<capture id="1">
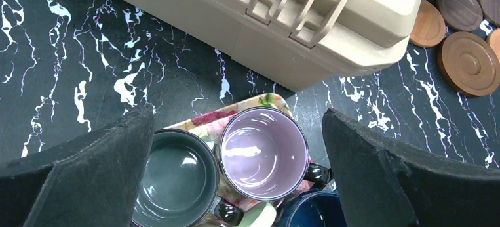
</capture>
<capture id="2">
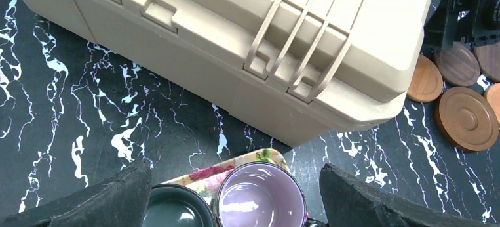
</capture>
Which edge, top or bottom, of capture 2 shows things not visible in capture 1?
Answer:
Top.
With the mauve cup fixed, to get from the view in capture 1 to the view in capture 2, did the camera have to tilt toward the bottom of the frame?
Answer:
No.
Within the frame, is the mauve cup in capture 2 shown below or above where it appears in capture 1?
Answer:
Below.
